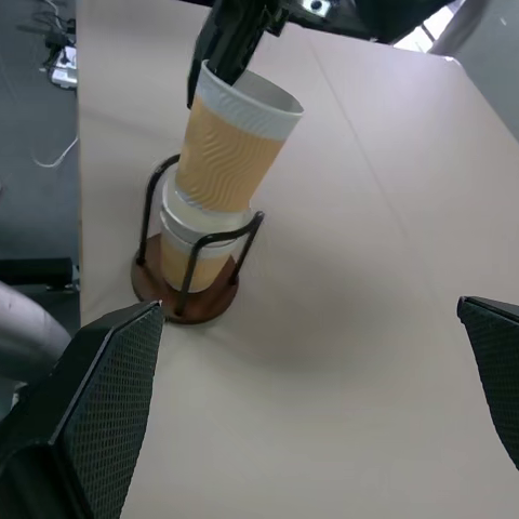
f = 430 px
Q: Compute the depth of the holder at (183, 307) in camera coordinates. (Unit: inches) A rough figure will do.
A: 15 inches
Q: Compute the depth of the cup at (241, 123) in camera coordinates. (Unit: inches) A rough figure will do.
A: 10 inches
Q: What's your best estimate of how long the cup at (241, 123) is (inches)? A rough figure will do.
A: 4 inches
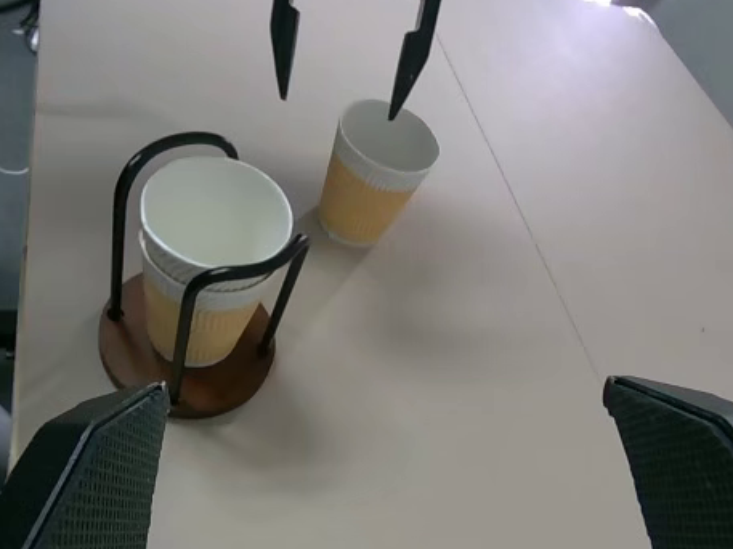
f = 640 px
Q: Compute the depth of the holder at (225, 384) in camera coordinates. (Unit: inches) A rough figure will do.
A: 14 inches
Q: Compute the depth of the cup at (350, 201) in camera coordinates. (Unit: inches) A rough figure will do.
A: 17 inches
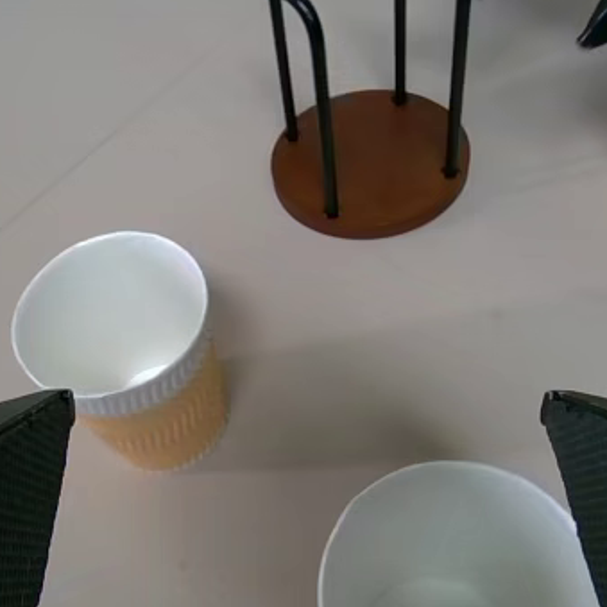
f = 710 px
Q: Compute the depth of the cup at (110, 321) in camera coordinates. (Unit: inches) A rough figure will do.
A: 11 inches
